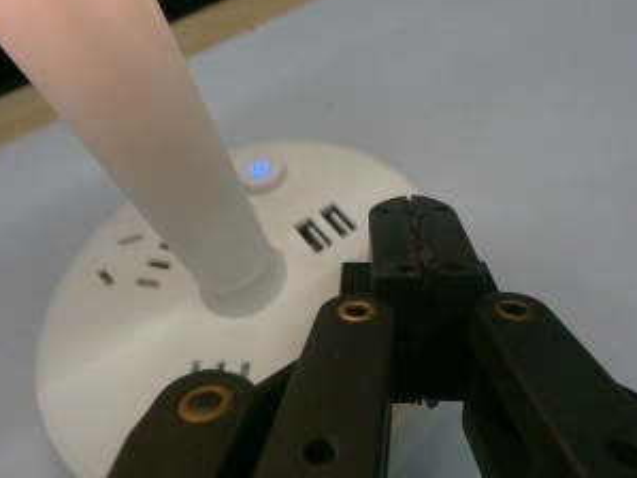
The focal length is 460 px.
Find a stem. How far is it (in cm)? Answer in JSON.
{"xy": [137, 126], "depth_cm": 7.5}
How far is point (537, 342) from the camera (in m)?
0.063
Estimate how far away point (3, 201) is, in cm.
20.8
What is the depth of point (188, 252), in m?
0.103
